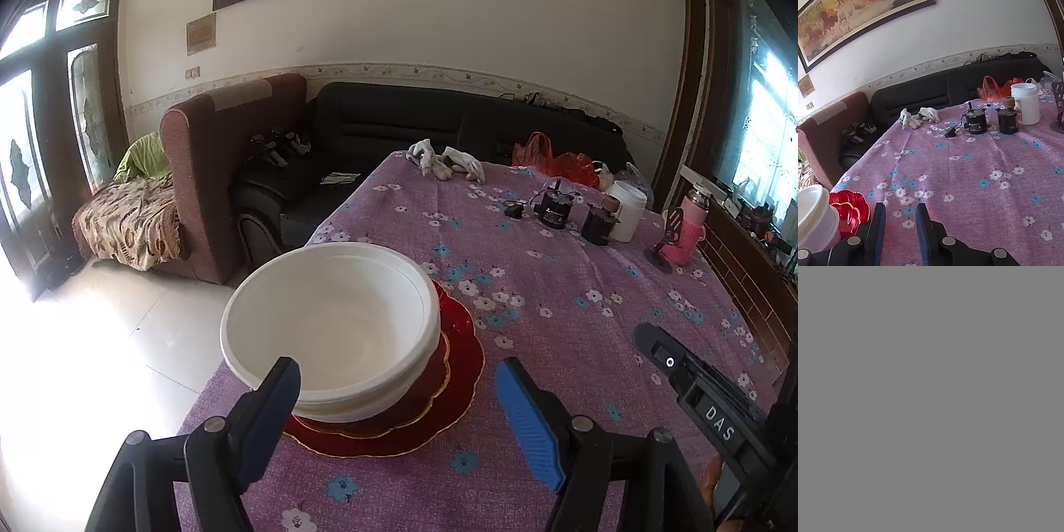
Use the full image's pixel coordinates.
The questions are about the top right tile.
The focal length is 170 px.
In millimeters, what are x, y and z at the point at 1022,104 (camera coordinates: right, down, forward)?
(263, -91, 434)

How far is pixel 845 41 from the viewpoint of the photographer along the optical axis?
5.447ft

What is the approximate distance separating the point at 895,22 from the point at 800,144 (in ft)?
5.014

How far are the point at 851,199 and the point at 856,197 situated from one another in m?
0.015

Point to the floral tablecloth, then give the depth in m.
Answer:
[999,194], 0.263 m

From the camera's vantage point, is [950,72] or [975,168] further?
[950,72]

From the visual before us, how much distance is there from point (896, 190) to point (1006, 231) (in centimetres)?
23.9

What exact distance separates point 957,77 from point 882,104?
79.7 cm

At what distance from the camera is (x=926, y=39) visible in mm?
1602

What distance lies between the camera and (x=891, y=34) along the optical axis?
5.286ft

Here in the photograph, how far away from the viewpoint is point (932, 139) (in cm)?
53.2

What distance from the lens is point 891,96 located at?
66.29 inches

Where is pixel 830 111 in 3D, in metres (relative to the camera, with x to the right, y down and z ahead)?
(-0.903, -0.236, 1.367)

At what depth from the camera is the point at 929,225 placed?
0.085m

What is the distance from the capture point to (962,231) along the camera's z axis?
218mm

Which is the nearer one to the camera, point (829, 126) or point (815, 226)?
point (815, 226)

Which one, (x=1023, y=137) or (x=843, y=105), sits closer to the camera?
(x=1023, y=137)

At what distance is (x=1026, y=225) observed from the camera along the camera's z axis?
0.632 ft
